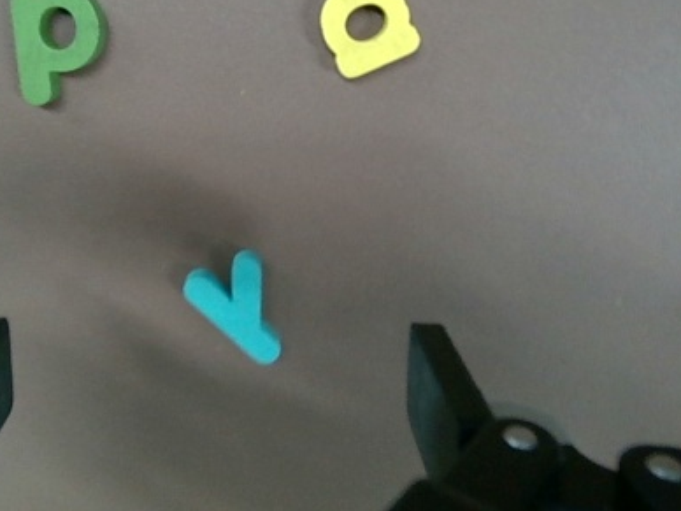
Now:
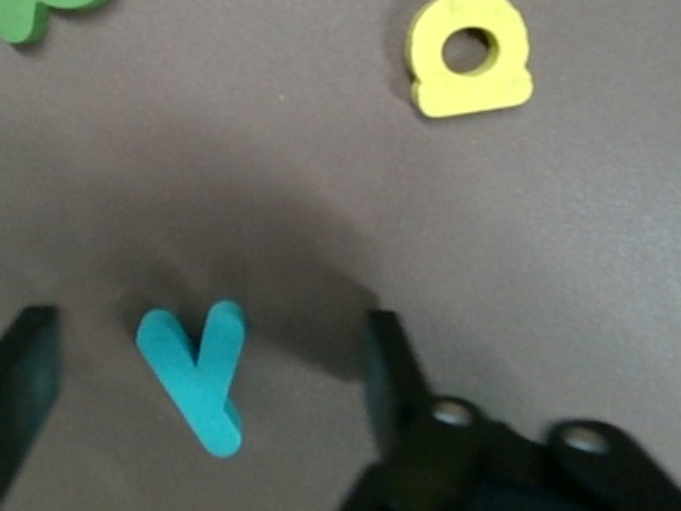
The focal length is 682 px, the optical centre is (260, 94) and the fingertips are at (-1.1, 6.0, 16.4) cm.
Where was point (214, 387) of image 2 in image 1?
[249, 314]
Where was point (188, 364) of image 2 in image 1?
[225, 301]
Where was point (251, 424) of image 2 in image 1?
[287, 334]
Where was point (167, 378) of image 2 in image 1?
[212, 315]
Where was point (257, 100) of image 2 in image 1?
[225, 99]
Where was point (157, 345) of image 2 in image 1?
[199, 294]
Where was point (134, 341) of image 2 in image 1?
[182, 296]
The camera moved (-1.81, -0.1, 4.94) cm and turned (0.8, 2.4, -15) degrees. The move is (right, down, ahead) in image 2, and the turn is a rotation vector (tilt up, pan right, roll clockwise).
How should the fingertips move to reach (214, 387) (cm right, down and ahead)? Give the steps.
Match in image 1: (249, 314)
Lens distortion: small
Corrected for the turn = (249, 314) rotated by (-0.8, -2.4, 15) degrees = (162, 311)
Shift in y = 311 - 387 = -76 px
Pixels from centre = 311 - 94 = 217 px
Depth = (focal length × move down - pixels from centre × move ahead) / shift = (682 × (-0.1) - 217 × 4.94) / (-76) = (-68.2 - 1071.98) / (-76) = -1140.18 / (-76) = 15.0 cm
Right of the camera = (x - centre x) × depth / focal length = (214 - 260) × 15.0 / 682 = -1.0 cm
Down from the camera = (y - centre y) × depth / focal length = (387 - 94) × 15.0 / 682 = 6.4 cm
Offset = (right, down, depth) - fingertips = (-1.0, 6.4, 15.0) - (-1.1, 6.0, 16.4) = (0.1, 0.4, -1.4) cm
Between the fingers? yes
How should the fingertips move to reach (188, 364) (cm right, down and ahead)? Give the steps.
Match in image 1: (225, 301)
Lens distortion: small
Corrected for the turn = (225, 301) rotated by (-0.8, -2.4, 15) degrees = (142, 292)
Shift in y = 292 - 364 = -72 px
Pixels from centre = 292 - 94 = 198 px
Depth = (focal length × move down - pixels from centre × move ahead) / shift = (682 × (-0.1) - 198 × 4.94) / (-72) = (-68.2 - 978.12) / (-72) = -1046.32 / (-72) = 14.5 cm
Right of the camera = (x - centre x) × depth / focal length = (188 - 260) × 14.5 / 682 = -1.5 cm
Down from the camera = (y - centre y) × depth / focal length = (364 - 94) × 14.5 / 682 = 5.7 cm
Offset = (right, down, depth) - fingertips = (-1.5, 5.7, 14.5) - (-1.1, 6.0, 16.4) = (-0.4, -0.3, -1.9) cm
Between the fingers? yes
